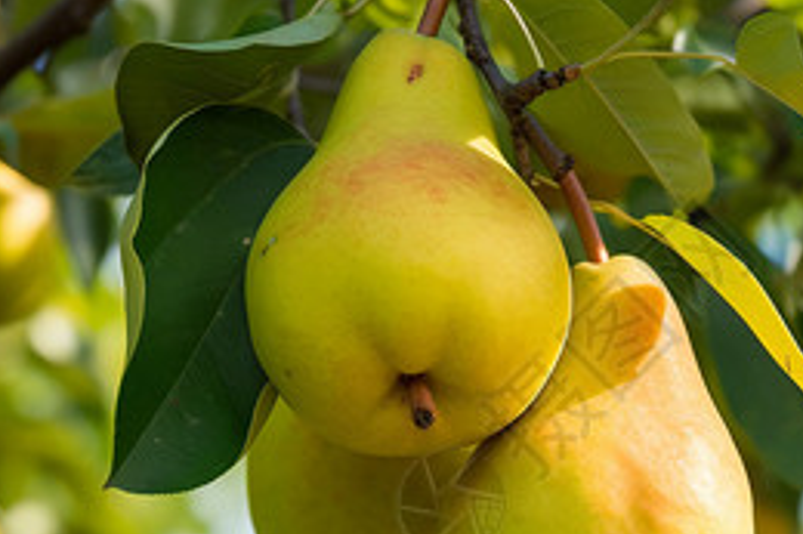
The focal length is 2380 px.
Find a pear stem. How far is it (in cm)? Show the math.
Position in the image: (585, 217)
Edge pixels: (566, 174), (600, 260)
Apparent size = √((600 - 566)² + (260 - 174)²) = 92 px
True size ≈ 2.2 cm
Depth = focal length × true size / apparent size = 2380 × 2.2 / 92 = 56.9 cm
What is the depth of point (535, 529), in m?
0.504
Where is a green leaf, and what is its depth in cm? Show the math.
Position in the image: (196, 297)
Edge pixels: (162, 492), (227, 106)
Apparent size = √((227 - 162)² + (492 - 106)²) = 391 px
True size ≈ 8.9 cm
Depth = focal length × true size / apparent size = 2380 × 8.9 / 391 = 54.2 cm
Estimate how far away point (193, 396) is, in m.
0.534
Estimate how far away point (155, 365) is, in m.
0.534
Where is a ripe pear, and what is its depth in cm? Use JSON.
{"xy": [603, 513], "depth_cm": 50.5}
